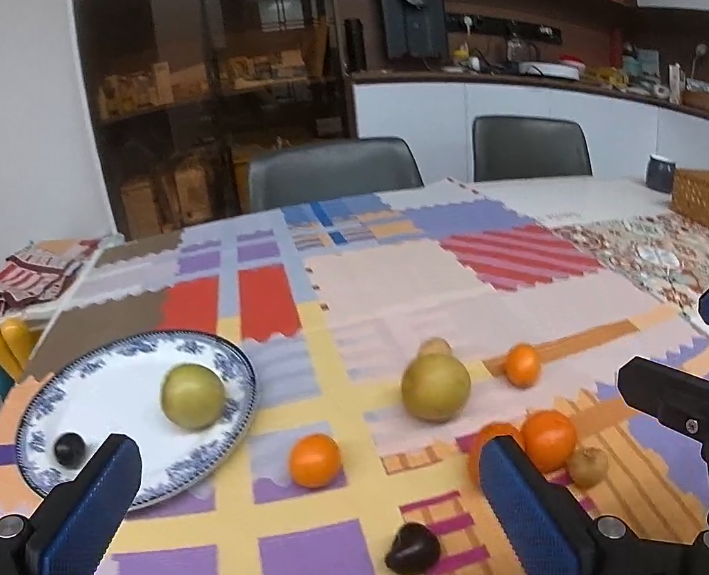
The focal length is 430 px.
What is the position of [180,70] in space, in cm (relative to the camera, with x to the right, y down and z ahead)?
(-55.6, -74.0, 120.1)

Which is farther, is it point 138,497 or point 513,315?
point 513,315

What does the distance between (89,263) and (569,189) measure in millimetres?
992

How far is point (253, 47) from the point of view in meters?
1.365

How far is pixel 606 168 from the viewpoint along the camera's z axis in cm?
158.4

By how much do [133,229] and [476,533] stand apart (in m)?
1.470

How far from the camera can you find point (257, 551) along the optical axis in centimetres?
20.4

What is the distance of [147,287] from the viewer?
1.748 ft

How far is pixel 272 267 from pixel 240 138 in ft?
3.192

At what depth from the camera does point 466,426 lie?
287 millimetres

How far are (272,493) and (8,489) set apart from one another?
221 mm

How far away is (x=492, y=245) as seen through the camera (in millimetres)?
576

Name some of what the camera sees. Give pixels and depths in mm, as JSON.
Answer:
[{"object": "dark plum", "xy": [412, 549], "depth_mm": 183}]

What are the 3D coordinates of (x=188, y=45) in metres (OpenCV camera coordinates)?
(-0.523, -0.817, 1.166)

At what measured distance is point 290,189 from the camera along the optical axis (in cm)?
83.5

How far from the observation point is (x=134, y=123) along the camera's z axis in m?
1.237

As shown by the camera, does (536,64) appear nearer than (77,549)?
No

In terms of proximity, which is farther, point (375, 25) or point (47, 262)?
point (375, 25)
